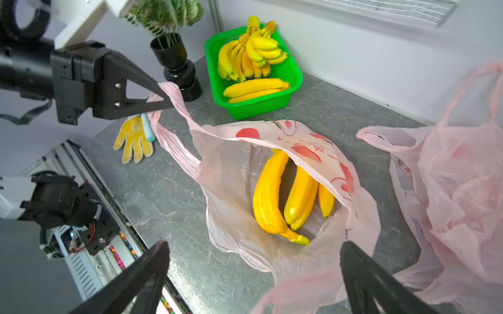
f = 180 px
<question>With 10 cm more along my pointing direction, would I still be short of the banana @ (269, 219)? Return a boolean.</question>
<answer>True</answer>
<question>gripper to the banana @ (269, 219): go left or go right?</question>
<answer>Right</answer>
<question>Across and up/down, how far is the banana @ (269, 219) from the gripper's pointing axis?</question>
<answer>3.1 cm to the right; 17.0 cm down</answer>
